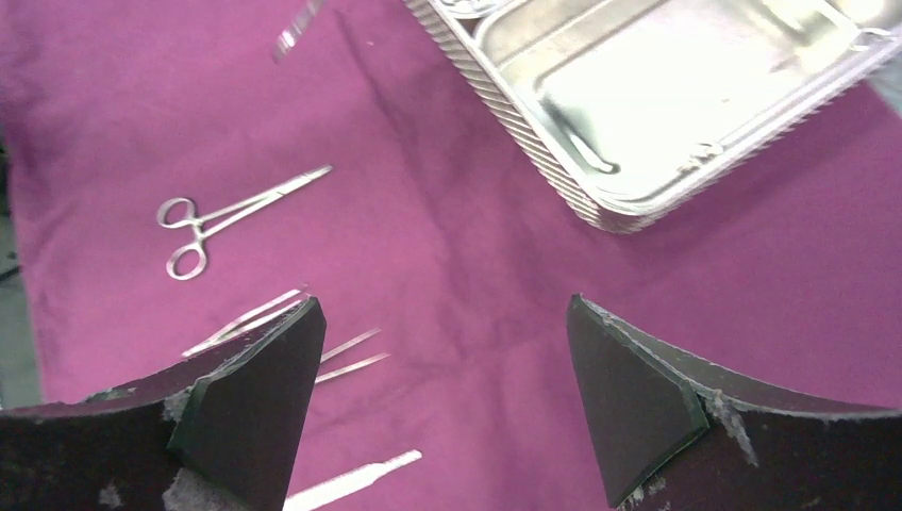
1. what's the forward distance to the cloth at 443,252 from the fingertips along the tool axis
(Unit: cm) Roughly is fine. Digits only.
12
